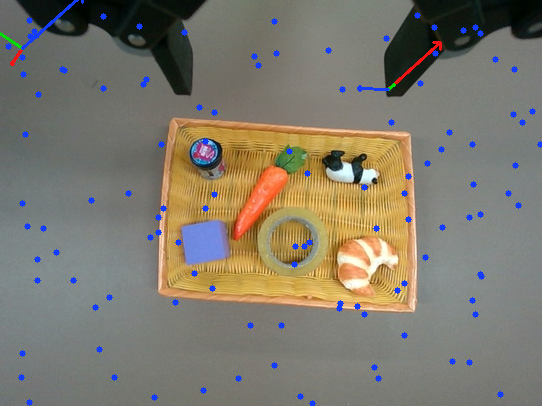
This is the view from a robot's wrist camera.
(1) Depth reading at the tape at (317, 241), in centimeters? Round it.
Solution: 53 cm
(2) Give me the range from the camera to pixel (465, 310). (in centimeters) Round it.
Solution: 55 cm
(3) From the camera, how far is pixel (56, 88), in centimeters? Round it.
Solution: 61 cm
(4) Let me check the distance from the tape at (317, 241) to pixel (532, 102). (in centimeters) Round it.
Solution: 49 cm
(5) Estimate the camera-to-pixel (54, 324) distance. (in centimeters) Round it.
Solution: 55 cm
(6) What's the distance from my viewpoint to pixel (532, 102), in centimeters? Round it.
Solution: 60 cm
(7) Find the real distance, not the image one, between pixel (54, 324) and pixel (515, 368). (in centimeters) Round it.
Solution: 77 cm
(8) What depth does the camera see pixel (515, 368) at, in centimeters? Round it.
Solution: 54 cm
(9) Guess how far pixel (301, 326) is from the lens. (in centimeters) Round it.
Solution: 55 cm
